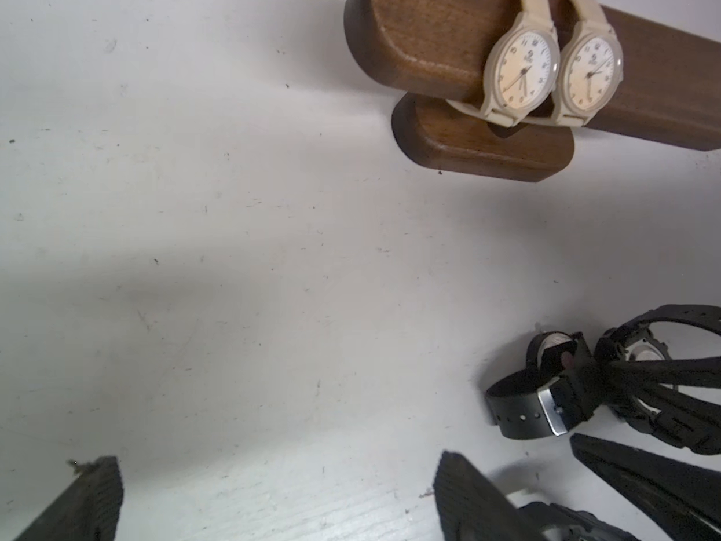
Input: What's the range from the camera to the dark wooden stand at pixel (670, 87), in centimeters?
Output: 22.9 cm.
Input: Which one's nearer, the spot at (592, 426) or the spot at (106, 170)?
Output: The spot at (106, 170).
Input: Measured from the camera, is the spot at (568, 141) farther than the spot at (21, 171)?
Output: Yes.
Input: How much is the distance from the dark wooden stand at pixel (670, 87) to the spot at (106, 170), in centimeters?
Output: 28.3 cm.
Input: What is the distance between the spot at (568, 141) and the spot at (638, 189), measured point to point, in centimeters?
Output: 9.5 cm.
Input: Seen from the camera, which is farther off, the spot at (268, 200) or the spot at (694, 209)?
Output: The spot at (694, 209).
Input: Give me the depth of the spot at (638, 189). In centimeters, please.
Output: 34.7 cm.
